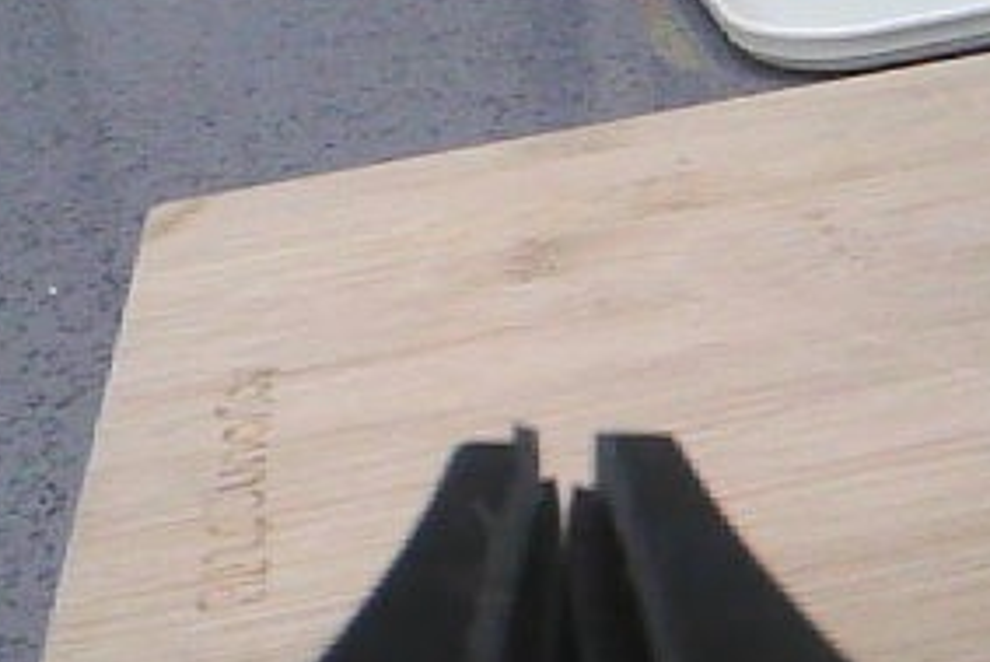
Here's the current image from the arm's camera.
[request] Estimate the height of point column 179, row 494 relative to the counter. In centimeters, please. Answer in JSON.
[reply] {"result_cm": 1.6}
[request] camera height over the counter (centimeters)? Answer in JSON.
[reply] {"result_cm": 15.7}
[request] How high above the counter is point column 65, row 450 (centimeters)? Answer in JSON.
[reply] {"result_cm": 0.0}
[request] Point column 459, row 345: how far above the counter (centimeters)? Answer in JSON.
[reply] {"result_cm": 1.5}
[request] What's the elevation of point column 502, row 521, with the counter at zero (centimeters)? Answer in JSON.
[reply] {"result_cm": 9.5}
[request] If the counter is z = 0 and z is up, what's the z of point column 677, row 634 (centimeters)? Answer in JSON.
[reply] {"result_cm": 9.8}
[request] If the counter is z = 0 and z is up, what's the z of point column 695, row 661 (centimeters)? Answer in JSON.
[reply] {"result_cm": 9.9}
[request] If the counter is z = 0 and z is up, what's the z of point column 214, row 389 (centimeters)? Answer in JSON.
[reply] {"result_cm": 1.6}
